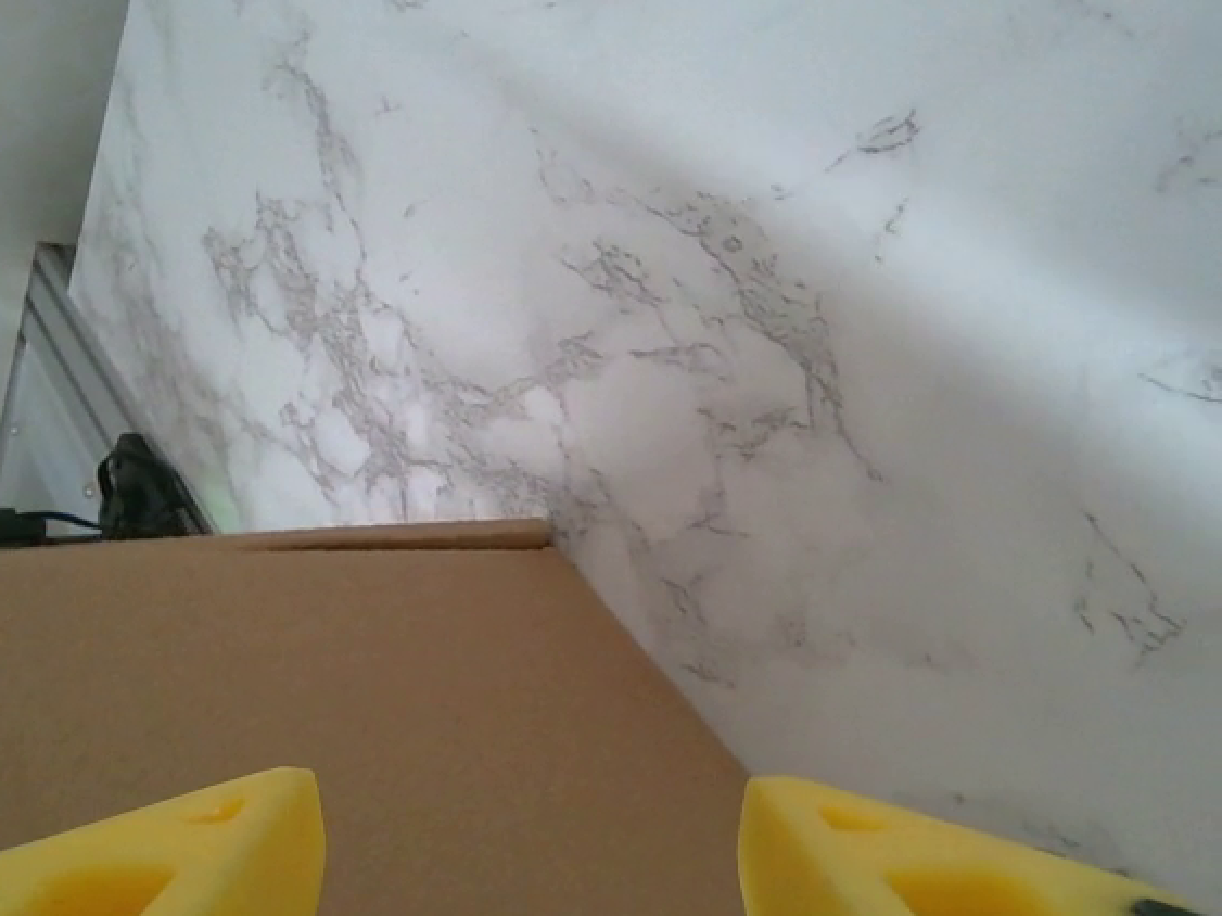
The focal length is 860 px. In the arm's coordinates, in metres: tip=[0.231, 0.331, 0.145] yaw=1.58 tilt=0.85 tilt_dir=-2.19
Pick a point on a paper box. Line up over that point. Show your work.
Paper box: at (268, 673)
Spot straight below the gripper: (939, 658)
Offset right in the image: about -0.082 m
Offset up in the image: about 0.003 m
Image right, in the arm's axes = (cos(yaw), sin(yaw)) = (cos(1.58), sin(1.58)) = (-0.009, 1.000)
Image up, in the arm's axes = (-sin(yaw), cos(yaw)) = (-1.000, -0.009)
Move = offset right * image right + offset up * image up = -0.082 * (-0.009, 1.000) + 0.003 * (-1.000, -0.009) = (-0.002, -0.082) m
New position = tip + move = (0.231, 0.331) + (-0.002, -0.082) = (0.229, 0.249) m
Length of the move = sqrt((-0.002)^2 + (-0.082)^2) = 0.082 m
Lined up to begin with (within 0.02 m)? 0.082 >= 0.02, so no
